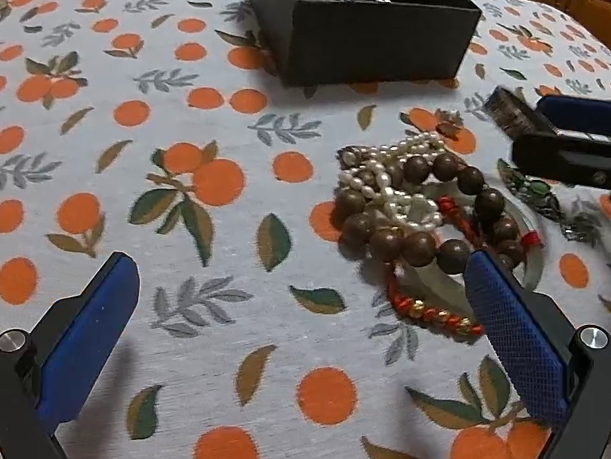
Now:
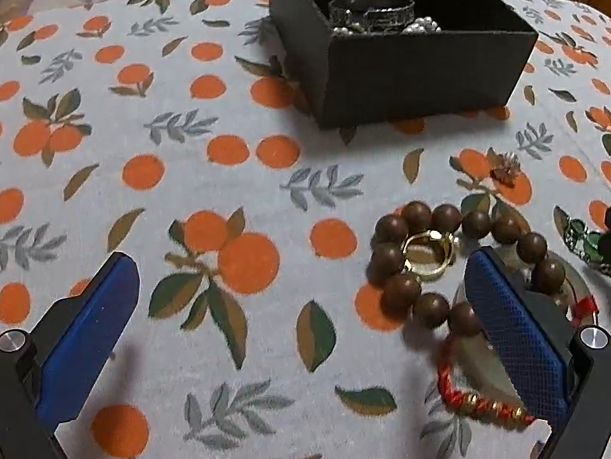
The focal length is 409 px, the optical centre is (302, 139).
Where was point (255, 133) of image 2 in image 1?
[229, 87]
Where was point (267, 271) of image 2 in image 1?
[234, 188]
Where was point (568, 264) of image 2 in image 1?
[509, 202]
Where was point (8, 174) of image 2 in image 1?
[11, 116]
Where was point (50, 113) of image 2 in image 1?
[50, 69]
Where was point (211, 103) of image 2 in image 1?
[193, 63]
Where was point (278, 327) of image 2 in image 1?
[241, 233]
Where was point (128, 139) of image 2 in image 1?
[119, 89]
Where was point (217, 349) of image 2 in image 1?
[186, 249]
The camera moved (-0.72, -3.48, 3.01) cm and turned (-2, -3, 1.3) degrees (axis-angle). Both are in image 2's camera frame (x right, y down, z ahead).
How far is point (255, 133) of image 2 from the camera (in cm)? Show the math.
In image 1: (229, 87)
Lens distortion: small
Corrected for the turn = (229, 87) rotated by (2, 3, -1.3) degrees = (249, 74)
Disparity in y = 74 - 133 = -59 px
Pixels from centre = 74 - 139 = -65 px
Depth = (focal length · move down - pixels from centre · move ahead) / disparity = (409 · (-3.48) - (-65) · 3.01) / (-59) = (-1423.32 - (-195.65)) / (-59) = -1227.67 / (-59) = 20.8 cm
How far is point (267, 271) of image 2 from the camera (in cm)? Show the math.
In image 1: (234, 188)
Lens distortion: small
Corrected for the turn = (234, 188) rotated by (2, 3, -1.3) degrees = (257, 175)
Disparity in y = 175 - 271 = -96 px
Pixels from centre = 175 - 139 = 36 px
Depth = (focal length · move down - pixels from centre · move ahead) / disparity = (409 · (-3.48) - 36 · 3.01) / (-96) = (-1423.32 - 108.36) / (-96) = -1531.68 / (-96) = 16.0 cm
